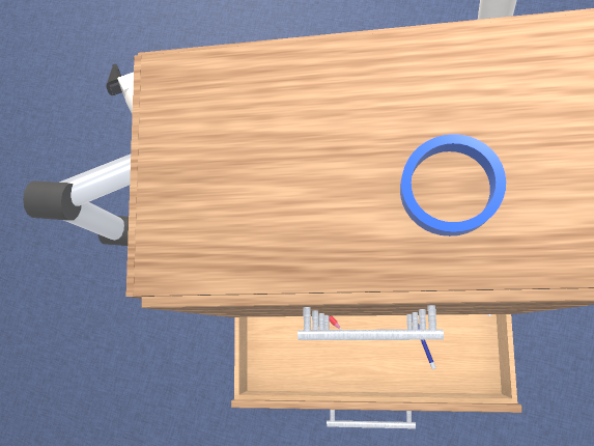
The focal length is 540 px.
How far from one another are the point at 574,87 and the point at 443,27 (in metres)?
0.14

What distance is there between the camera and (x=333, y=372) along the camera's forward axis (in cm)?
99.4

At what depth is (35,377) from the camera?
1075mm

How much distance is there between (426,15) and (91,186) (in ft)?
2.47

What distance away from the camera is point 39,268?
1121 mm

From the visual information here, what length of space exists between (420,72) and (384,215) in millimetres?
153

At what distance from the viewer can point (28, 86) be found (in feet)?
3.97

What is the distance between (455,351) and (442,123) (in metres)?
0.56

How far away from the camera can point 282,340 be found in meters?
1.02

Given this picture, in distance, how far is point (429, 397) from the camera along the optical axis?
35.40 inches

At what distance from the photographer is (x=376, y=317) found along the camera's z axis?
100.4 centimetres

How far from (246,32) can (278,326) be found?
62.3 centimetres

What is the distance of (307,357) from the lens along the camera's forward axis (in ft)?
3.30

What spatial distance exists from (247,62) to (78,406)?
809 mm

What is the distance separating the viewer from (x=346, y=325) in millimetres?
1008

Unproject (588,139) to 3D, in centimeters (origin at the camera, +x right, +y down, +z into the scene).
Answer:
(27.7, -7.9, 53.1)

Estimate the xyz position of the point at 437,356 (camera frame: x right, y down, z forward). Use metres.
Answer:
(0.255, 0.242, 0.977)

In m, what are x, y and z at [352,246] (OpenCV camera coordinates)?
(0.055, 0.023, 0.538)
